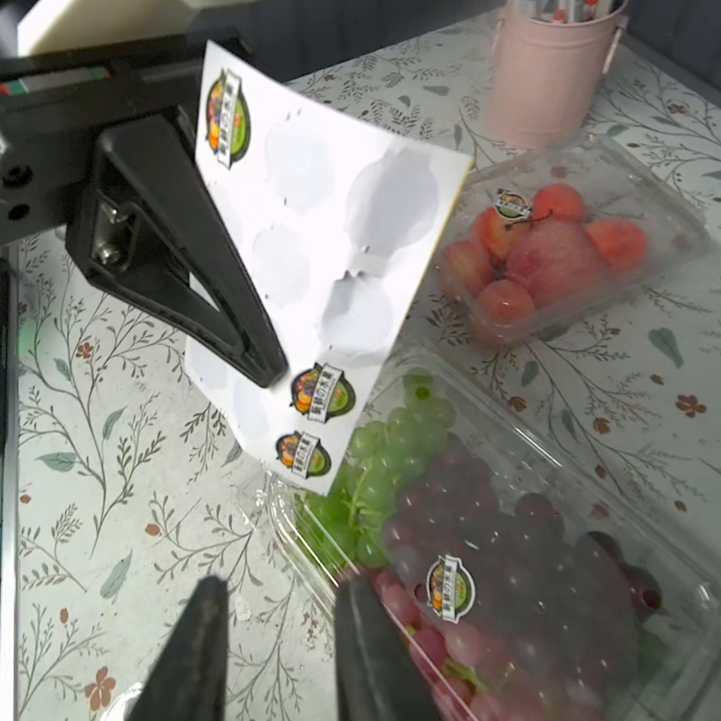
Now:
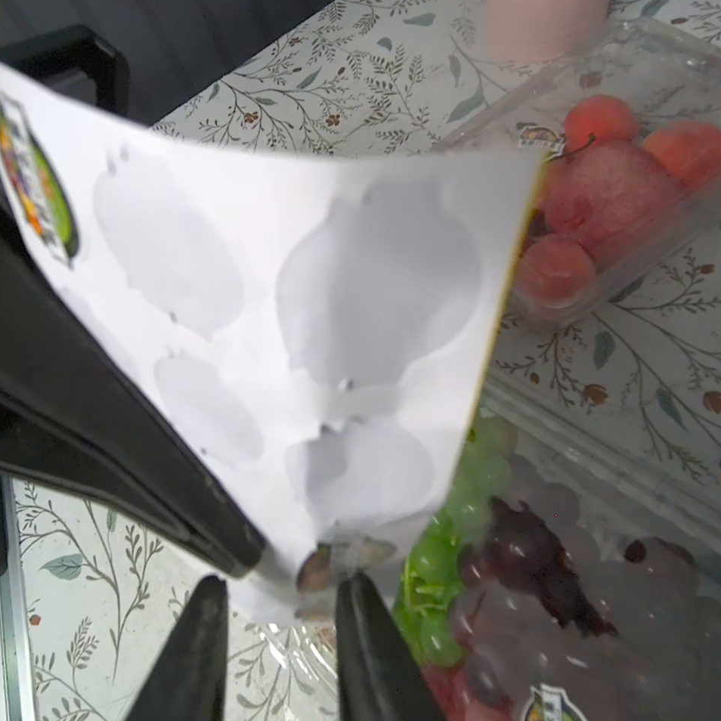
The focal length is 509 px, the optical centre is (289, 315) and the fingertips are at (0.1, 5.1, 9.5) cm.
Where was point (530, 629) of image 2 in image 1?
[442, 537]
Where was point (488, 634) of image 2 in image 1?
[411, 538]
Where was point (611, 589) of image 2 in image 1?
[503, 526]
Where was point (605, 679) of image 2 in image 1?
[489, 571]
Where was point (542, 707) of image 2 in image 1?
[443, 568]
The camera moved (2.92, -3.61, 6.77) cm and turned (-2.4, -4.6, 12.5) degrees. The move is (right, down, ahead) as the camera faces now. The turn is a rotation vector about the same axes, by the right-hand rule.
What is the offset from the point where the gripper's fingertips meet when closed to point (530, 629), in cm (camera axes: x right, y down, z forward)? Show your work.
Same point in image 1: (442, 537)
Lens distortion: small
Without the rotation = (442, 537) rotated by (2.4, 4.6, -12.5) degrees = (528, 476)
Parallax in y = 476 - 629 = -153 px
Pixels from centre = 476 - 315 = 161 px
Depth = (focal length · move down - pixels from centre · move ahead) / parallax = (509 · (-3.61) - 161 · 6.77) / (-153) = (-1837.49 - 1089.97) / (-153) = -2927.46 / (-153) = 19.1 cm
Right of the camera ≈ 9.2 cm
Down from the camera ≈ 11.0 cm
Offset = (right, down, depth) - fingertips = (9.2, 11.0, 19.1) - (0.1, 5.1, 9.5) = (9.1, 5.9, 9.6) cm
Would the fingertips close on that exact spot? no
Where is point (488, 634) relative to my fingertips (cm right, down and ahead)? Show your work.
Same point in image 1: (411, 538)
Lens distortion: small
Without the rotation = (411, 538) rotated by (2.4, 4.6, -12.5) degrees = (497, 482)
Parallax in y = 482 - 634 = -152 px
Pixels from centre = 482 - 315 = 167 px
Depth = (focal length · move down - pixels from centre · move ahead) / parallax = (509 · (-3.61) - 167 · 6.77) / (-152) = (-1837.49 - 1130.59) / (-152) = -2968.08 / (-152) = 19.5 cm
Right of the camera ≈ 7.7 cm
Down from the camera ≈ 11.4 cm
Offset = (right, down, depth) - fingertips = (7.7, 11.4, 19.5) - (0.1, 5.1, 9.5) = (7.6, 6.3, 10.0) cm
Would the fingertips close on that exact spot? no
